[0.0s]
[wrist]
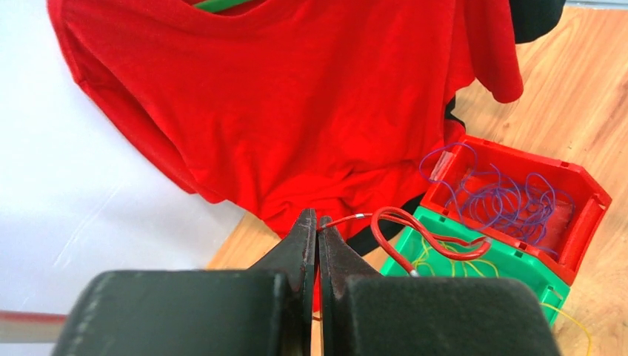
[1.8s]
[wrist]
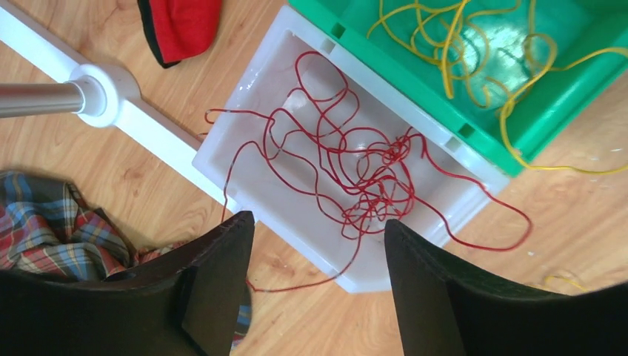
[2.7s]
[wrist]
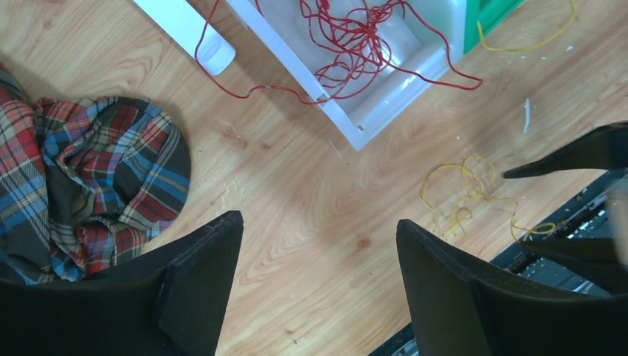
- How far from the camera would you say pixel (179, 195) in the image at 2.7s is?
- Roughly 29.6 cm.
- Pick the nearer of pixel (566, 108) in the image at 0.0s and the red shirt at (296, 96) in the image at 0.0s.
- The red shirt at (296, 96) in the image at 0.0s.
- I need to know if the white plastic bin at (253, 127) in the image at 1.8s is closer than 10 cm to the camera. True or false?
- false
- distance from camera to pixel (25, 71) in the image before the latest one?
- Approximately 33.0 cm.
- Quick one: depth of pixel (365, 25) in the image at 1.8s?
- Its depth is about 23.9 cm.
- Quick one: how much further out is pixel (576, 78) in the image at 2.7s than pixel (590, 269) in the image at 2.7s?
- by 10.1 cm
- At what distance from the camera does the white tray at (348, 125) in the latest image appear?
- The white tray at (348, 125) in the latest image sits about 23.9 cm away.
